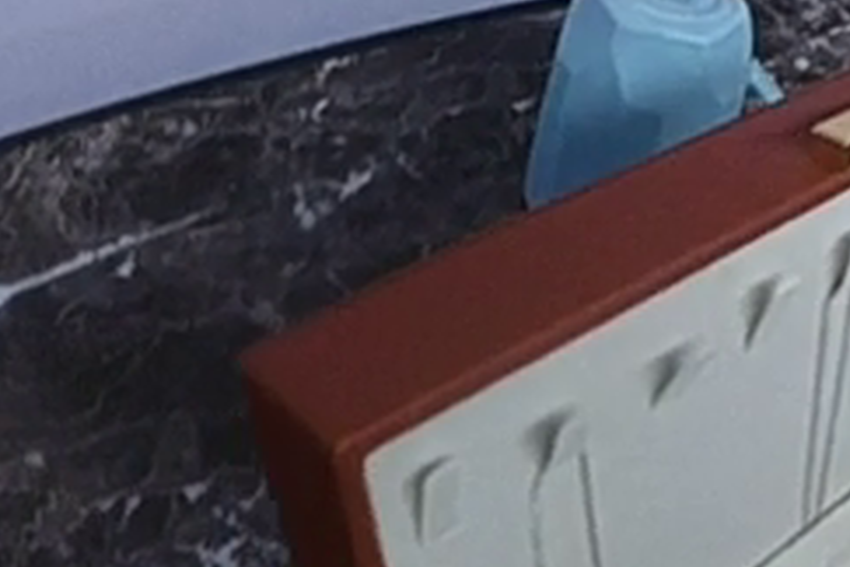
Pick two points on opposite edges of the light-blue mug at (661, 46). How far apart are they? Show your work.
Physical span ≈ 8.6 cm
Edge pixels: (543, 99), (748, 8)
Apparent span = √((748 - 543)² + (99 - 8)²) = 224 px
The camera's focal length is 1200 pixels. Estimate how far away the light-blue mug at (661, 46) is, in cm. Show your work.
Depth = focal length · physical span / apparent span = 1200 · 8.6 / 224 = 46.1 cm
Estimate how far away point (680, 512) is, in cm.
24.8
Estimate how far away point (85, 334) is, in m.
0.426
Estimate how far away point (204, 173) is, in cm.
48.8
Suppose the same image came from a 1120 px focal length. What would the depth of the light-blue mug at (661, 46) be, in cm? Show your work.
Depth = focal length · physical span / apparent span = 1120 · 8.6 / 224 = 43.0 cm
